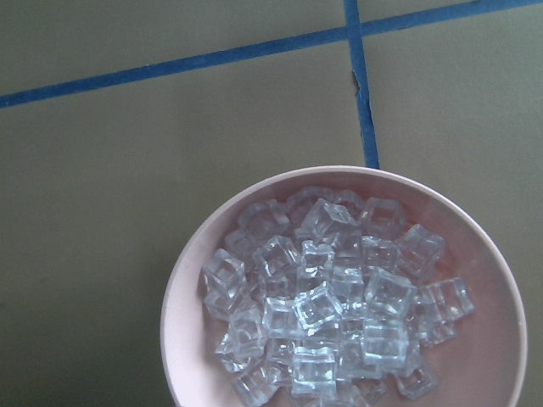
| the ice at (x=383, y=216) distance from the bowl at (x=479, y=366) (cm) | 10.7 |
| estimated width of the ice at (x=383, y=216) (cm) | 3.0 |
